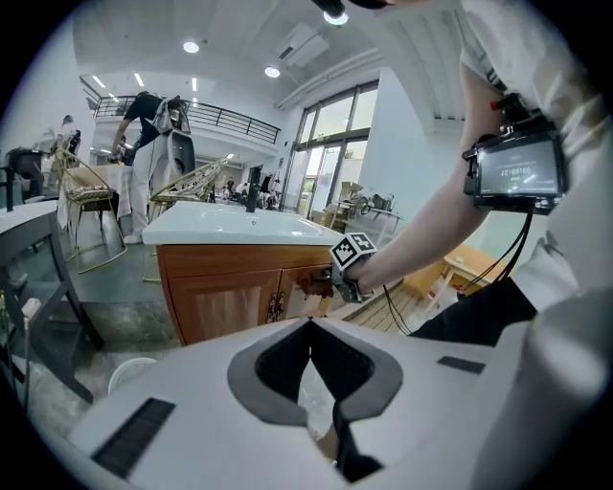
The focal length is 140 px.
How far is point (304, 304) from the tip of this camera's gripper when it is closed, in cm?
44.8

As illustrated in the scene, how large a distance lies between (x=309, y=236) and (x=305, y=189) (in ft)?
14.303

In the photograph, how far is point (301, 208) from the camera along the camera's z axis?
4495 millimetres

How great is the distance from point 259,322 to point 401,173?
9.373ft

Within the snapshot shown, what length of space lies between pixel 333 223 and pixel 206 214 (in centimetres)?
244.0

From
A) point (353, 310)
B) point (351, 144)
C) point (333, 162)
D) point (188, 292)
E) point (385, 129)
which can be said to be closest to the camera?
point (188, 292)

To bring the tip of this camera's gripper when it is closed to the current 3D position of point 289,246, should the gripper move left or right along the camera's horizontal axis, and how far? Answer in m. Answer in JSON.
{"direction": "left", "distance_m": 0.052}

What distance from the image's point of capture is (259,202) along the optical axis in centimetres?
373.6

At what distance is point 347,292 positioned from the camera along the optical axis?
1.124 ft

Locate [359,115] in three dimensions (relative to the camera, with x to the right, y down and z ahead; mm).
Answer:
(1380, -3392, 2854)

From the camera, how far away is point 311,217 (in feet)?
9.648

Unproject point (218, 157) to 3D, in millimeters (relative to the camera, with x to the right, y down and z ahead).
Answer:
(-3249, -3312, 4410)

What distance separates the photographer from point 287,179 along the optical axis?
15.495 feet

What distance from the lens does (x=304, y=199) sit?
4.397 meters

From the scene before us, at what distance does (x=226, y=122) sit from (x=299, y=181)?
3.555 m

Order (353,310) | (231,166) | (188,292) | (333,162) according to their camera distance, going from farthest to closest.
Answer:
1. (231,166)
2. (333,162)
3. (353,310)
4. (188,292)

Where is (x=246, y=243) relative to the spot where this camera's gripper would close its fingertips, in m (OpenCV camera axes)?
(-0.140, -0.059, 0.197)

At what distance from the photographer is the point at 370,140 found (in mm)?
2449

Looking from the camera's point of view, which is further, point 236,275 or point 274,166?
point 274,166

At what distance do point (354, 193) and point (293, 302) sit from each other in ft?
7.788

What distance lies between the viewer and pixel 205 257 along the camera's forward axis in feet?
0.856

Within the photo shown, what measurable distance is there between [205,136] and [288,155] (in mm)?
3081

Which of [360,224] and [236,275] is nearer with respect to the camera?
[236,275]

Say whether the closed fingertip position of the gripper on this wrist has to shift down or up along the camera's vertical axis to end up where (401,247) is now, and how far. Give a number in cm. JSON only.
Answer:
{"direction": "up", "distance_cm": 5.1}

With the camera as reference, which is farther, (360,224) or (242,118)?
(242,118)

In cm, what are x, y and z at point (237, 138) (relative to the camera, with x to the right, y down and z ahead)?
(-253.5, -396.9, 428.6)

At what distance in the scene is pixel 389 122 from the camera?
2087mm
